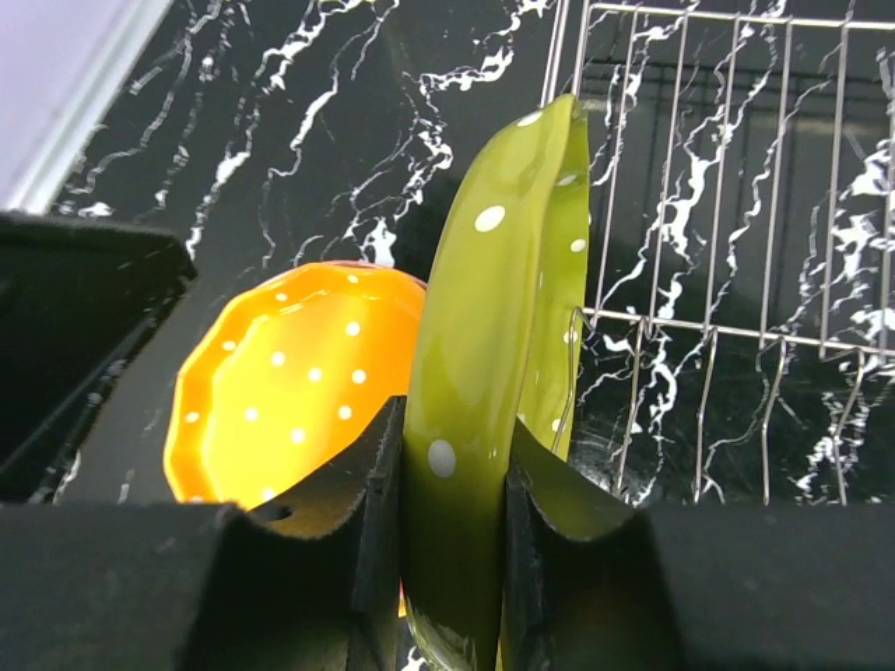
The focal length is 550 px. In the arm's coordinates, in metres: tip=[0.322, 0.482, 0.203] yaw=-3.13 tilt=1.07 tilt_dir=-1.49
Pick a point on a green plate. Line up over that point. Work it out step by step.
Green plate: at (505, 292)
Spot straight below the gripper: (446, 412)
Gap right in the image ≈ 0.018 m
Gap up in the image ≈ 0.020 m
Image right, in the arm's axes = (cos(yaw), sin(yaw)) = (cos(-3.13), sin(-3.13)) = (-1.000, -0.012)
Image up, in the arm's axes = (-sin(yaw), cos(yaw)) = (0.012, -1.000)
Move = gap right × image right + gap up × image up = 0.018 × (-1.000, -0.012) + 0.020 × (0.012, -1.000) = (-0.018, -0.020) m
Goal = tip + move = (0.322, 0.482) + (-0.018, -0.020) = (0.304, 0.462) m
Length of the move = √((-0.018)² + (-0.020)²) = 0.027 m
Already lined up (within 0.02 m)? 0.027 ≥ 0.02, so no
